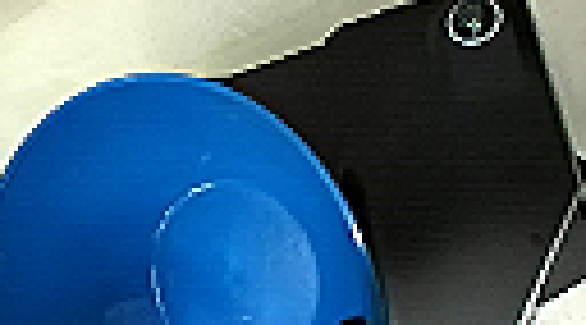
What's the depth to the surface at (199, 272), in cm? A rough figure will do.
20
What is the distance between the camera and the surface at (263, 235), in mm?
188
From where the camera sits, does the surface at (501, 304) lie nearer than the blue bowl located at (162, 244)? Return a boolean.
false
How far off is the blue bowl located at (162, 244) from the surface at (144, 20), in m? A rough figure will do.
1.03
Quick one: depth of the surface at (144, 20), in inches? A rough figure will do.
43
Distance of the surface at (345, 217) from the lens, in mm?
142
